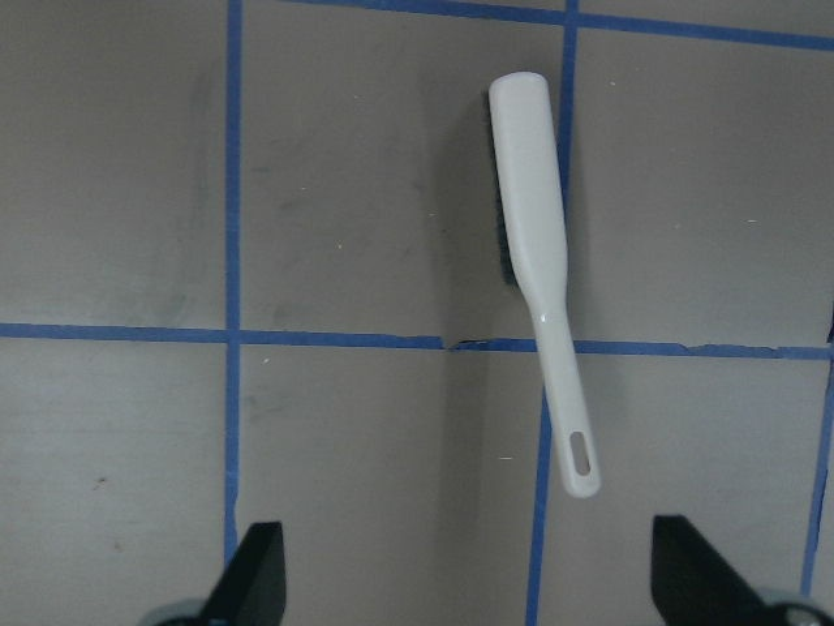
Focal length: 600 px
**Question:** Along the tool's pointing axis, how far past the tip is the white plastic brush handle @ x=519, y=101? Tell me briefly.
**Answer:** The white plastic brush handle: 247 mm.

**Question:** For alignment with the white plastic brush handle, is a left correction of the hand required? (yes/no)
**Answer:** No

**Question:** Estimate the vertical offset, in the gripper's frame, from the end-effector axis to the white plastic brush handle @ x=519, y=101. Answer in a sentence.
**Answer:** It's 174 mm up.

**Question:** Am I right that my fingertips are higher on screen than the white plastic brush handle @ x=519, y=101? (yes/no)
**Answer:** No.

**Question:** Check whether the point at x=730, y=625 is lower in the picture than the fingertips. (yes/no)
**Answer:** Yes.

